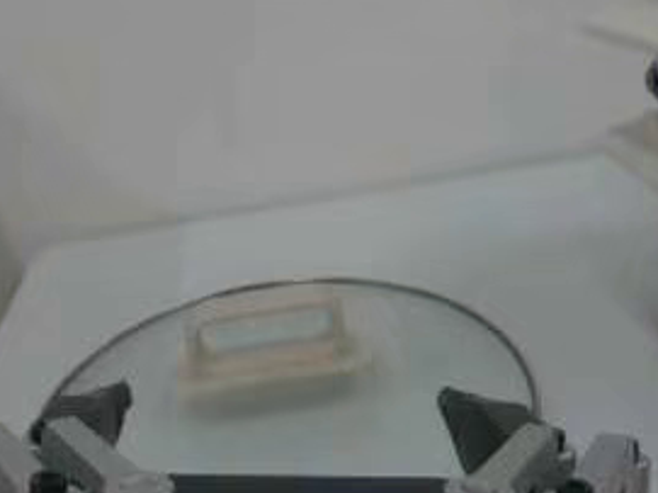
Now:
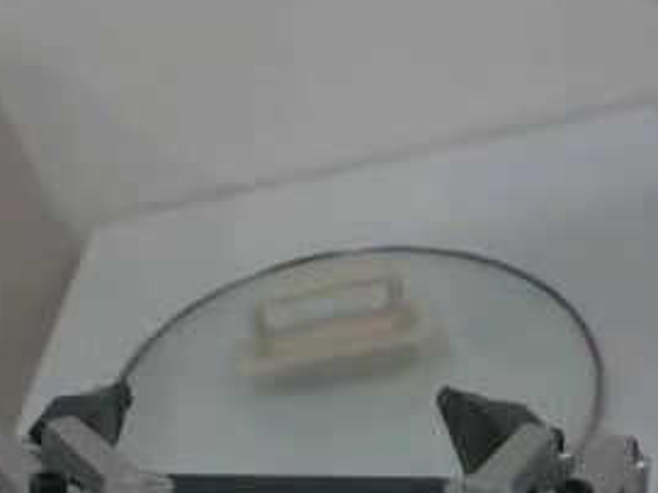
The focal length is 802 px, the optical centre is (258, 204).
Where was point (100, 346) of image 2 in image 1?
[33, 365]
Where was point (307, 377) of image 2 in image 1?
[243, 403]
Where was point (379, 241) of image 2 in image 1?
[325, 273]
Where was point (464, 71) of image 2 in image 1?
[417, 111]
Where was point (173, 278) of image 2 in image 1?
[114, 300]
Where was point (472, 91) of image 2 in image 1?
[423, 131]
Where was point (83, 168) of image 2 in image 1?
[30, 188]
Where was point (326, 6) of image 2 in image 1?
[283, 38]
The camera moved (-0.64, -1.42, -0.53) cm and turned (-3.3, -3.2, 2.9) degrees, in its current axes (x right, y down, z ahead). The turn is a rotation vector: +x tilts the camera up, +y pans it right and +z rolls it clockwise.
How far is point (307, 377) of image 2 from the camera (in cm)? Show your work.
Match in image 1: (243, 403)
Lens distortion: small
Without the rotation = (243, 403) rotated by (3.3, 3.2, -2.9) degrees = (297, 354)
Shift in y = 354 - 377 = -23 px
Pixels from centre = 354 - 204 = 150 px
Depth = (focal length * move down - pixels from centre * move ahead) / shift = (802 * (-1.42) - 150 * (-0.53)) / (-23) = (-1138.84 - (-79.5)) / (-23) = -1059.34 / (-23) = 46.1 cm
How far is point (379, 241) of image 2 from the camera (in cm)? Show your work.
Match in image 1: (325, 273)
Lens distortion: small
Without the rotation = (325, 273) rotated by (3.3, 3.2, -2.9) degrees = (372, 222)
Shift in y = 222 - 241 = -19 px
Pixels from centre = 222 - 204 = 18 px
Depth = (focal length * move down - pixels from centre * move ahead) / shift = (802 * (-1.42) - 18 * (-0.53)) / (-19) = (-1138.84 - (-9.54)) / (-19) = -1129.3 / (-19) = 59.4 cm
